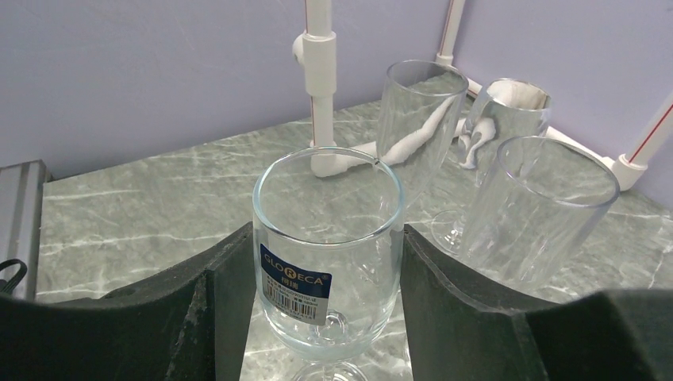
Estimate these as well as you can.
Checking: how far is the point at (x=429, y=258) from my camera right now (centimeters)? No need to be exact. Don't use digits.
Ten centimetres

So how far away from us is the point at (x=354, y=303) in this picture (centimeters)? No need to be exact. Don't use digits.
Eleven centimetres

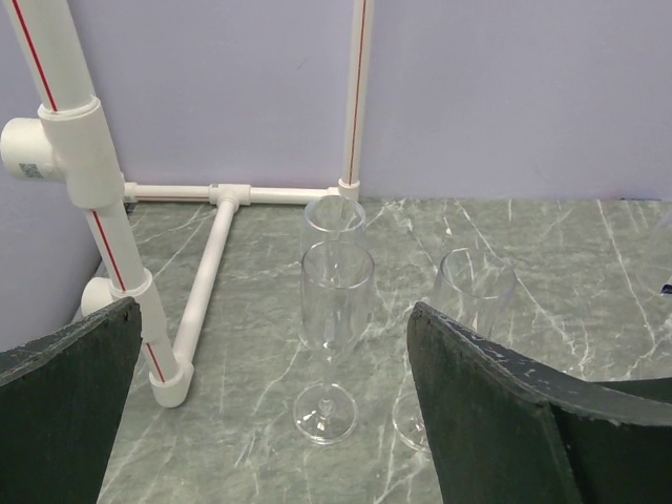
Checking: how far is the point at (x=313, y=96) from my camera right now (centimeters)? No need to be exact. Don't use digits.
Sixty-six centimetres

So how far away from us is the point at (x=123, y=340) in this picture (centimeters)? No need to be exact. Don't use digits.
Thirteen centimetres

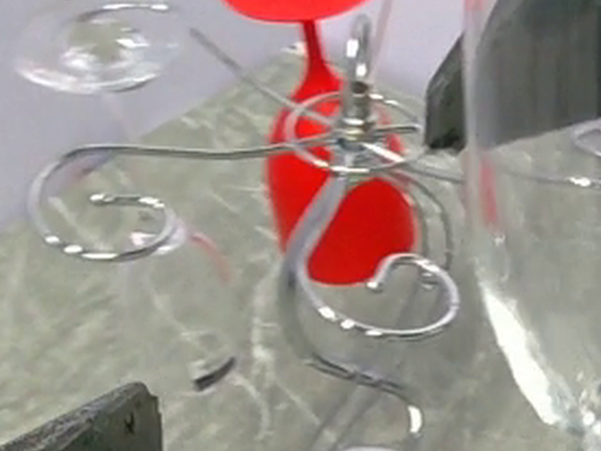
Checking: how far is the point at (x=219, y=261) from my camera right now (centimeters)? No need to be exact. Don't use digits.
Eighty-two centimetres

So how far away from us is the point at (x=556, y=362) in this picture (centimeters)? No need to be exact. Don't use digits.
Fifteen centimetres

